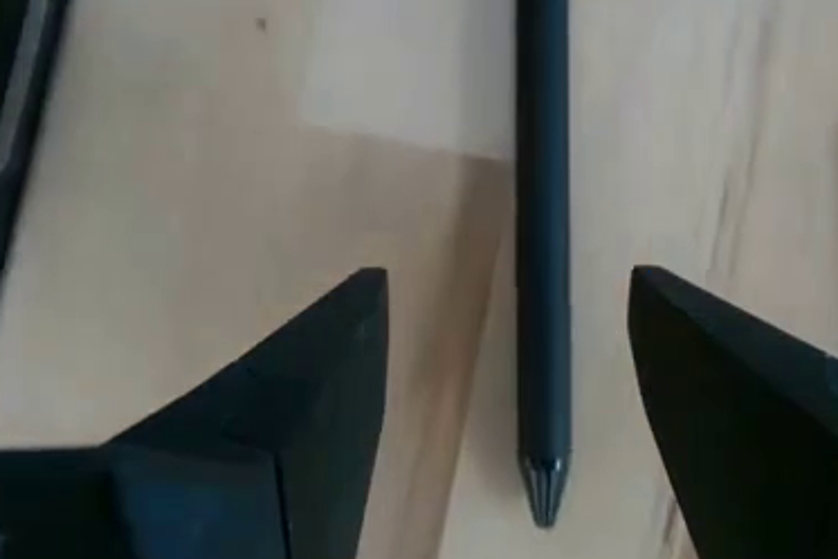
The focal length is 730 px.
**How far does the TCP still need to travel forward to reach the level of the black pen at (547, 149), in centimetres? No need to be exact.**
Roughly 3 centimetres ahead of the tips.

